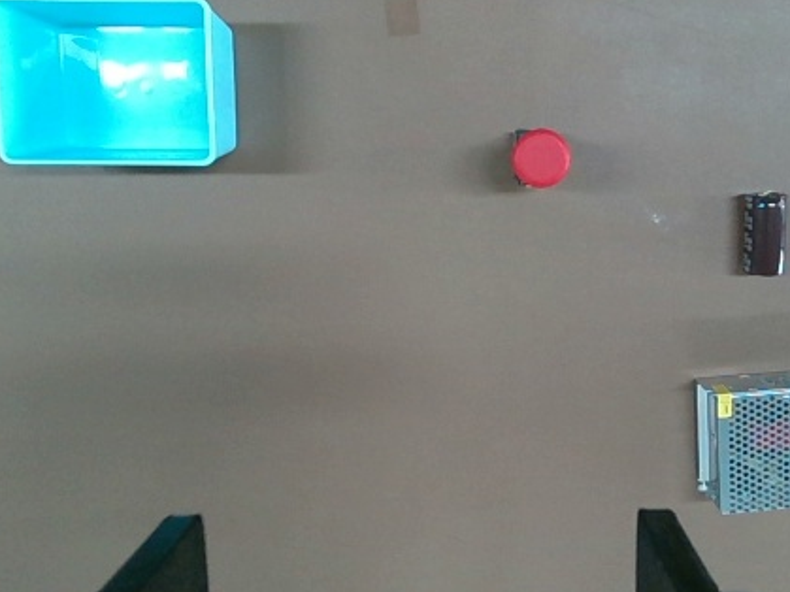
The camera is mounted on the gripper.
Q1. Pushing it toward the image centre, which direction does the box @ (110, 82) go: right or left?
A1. Right.

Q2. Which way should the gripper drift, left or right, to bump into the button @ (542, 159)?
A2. Right.

